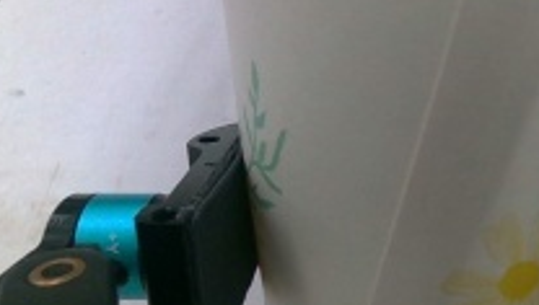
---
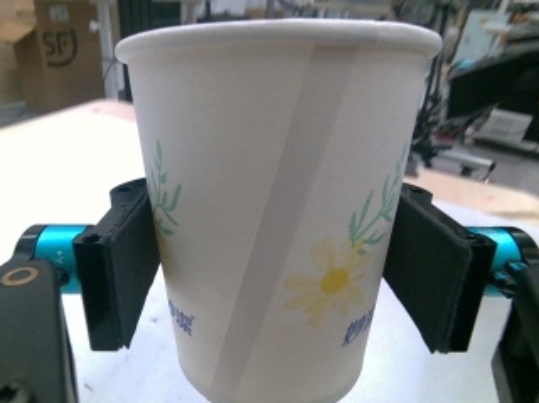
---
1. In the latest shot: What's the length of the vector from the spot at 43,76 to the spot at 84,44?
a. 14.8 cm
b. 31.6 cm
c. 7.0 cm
b
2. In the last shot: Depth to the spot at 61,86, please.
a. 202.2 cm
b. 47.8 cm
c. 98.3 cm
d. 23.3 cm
a
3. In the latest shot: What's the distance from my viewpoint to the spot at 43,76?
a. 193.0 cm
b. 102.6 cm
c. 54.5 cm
a
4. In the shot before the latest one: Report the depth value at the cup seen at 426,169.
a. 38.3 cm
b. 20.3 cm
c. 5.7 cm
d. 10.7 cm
c
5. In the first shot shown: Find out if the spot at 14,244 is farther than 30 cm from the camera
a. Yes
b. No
b
